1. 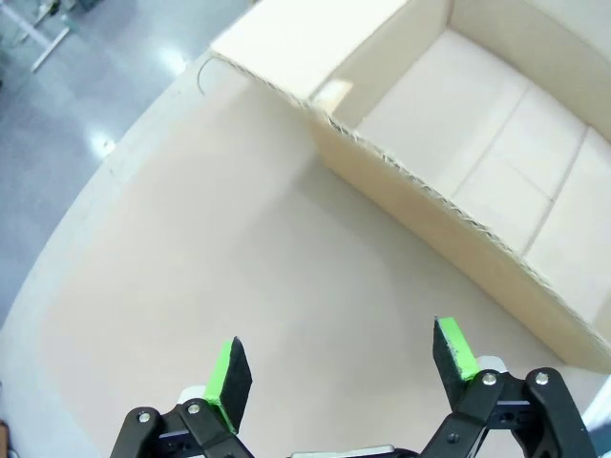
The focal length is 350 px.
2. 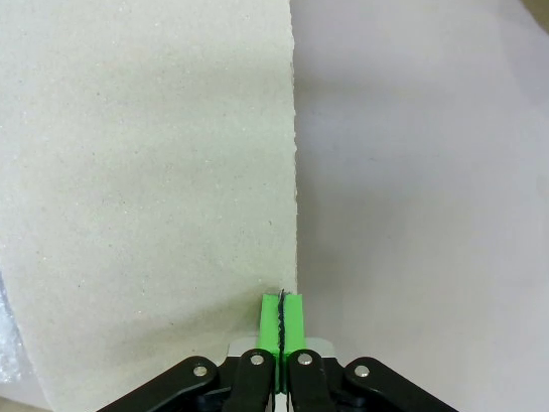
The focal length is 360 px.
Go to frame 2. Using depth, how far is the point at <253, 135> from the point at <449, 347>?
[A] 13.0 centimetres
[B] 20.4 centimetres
B
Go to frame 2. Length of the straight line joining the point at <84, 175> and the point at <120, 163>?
1.5 centimetres
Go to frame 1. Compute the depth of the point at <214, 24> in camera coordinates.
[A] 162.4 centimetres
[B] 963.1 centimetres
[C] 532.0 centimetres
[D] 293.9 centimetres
A
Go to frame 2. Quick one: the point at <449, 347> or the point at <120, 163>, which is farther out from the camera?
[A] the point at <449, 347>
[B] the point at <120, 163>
A
